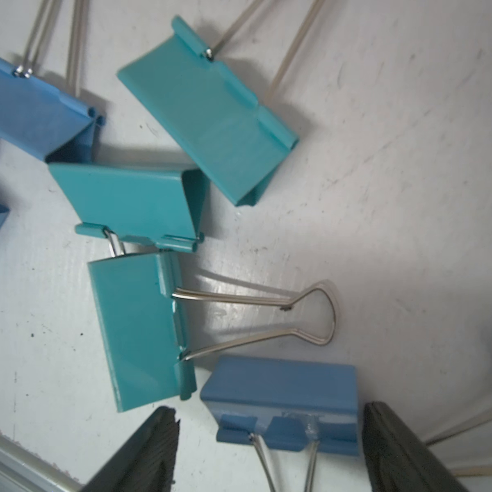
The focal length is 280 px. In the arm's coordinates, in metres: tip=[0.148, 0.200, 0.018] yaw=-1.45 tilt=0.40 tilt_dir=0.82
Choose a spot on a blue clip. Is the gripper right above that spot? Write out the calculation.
Blue clip: pixel (282, 389)
Going straight down, the gripper lands at: (259, 413)
Offset right in the picture ≈ 0.008 m
Offset up in the picture ≈ 0.014 m
Picture right, in the arm's axes = (cos(yaw), sin(yaw)) = (cos(-1.45), sin(-1.45)) = (0.121, -0.993)
Picture up, in the arm's axes = (-sin(yaw), cos(yaw)) = (0.993, 0.121)
Move = offset right × picture right + offset up × picture up = 0.008 × (0.121, -0.993) + 0.014 × (0.993, 0.121) = (0.015, -0.006) m
Target = tip + move = (0.148, 0.200) + (0.015, -0.006) = (0.163, 0.194) m
Length of the move = √(0.015² + (-0.006)²) = 0.016 m
Lined up (within 0.02 m)? 0.016 < 0.02, so yes
